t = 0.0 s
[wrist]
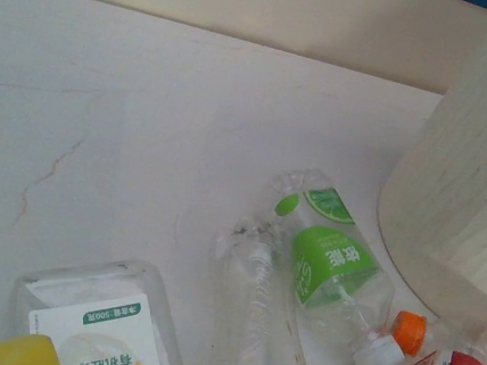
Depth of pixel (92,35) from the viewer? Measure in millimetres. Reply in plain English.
Measured from the camera, pixel (92,35) is 478 mm away.
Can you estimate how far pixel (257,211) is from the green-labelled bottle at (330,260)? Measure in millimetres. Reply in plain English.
A straight line from the green-labelled bottle at (330,260) to pixel (257,211) would be 85 mm long.
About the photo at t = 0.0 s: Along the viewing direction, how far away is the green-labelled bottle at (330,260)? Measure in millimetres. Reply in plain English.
Seen from the camera, the green-labelled bottle at (330,260) lies at a depth of 308 mm.
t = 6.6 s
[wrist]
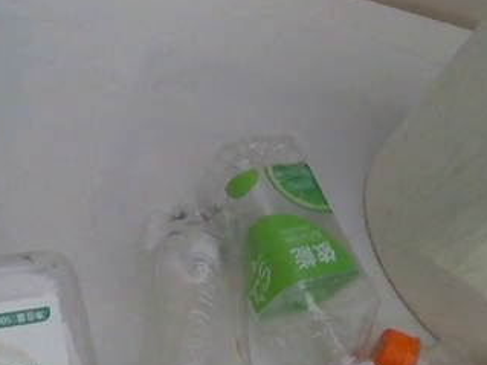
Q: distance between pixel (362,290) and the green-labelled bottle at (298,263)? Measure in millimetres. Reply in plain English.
Straight-line distance, pixel (362,290) to the green-labelled bottle at (298,263): 40 mm.
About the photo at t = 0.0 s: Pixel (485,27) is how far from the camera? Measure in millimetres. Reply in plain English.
Looking through the camera, pixel (485,27) is about 552 mm away.
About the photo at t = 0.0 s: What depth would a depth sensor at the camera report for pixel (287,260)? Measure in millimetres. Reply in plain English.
Measured from the camera, pixel (287,260) is 321 mm away.
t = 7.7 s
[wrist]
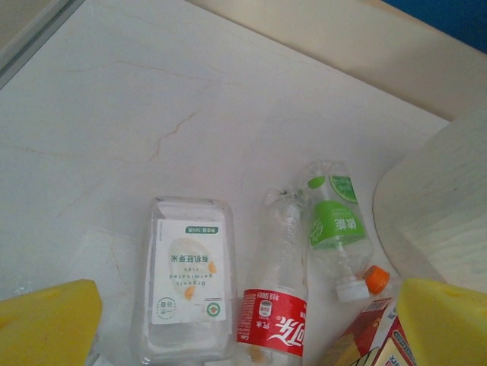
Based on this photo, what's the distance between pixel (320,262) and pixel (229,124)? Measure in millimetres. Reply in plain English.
Measured point to point, pixel (320,262) and pixel (229,124) are 211 mm apart.
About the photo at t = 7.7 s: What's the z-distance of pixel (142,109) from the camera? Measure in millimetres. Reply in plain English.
Along the camera's viewing axis, pixel (142,109) is 376 mm out.
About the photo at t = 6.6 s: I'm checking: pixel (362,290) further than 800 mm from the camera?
no
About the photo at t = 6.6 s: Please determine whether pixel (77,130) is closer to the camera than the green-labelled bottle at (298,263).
no
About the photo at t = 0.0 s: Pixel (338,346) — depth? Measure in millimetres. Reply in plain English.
Pixel (338,346) appears at a camera distance of 325 mm.
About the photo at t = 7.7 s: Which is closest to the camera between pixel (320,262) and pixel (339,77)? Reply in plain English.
Comparing how far pixel (320,262) and pixel (339,77) are from the camera, the nearer is pixel (320,262).
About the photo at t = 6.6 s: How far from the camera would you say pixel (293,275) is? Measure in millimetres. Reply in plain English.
The distance from the camera to pixel (293,275) is 318 mm.
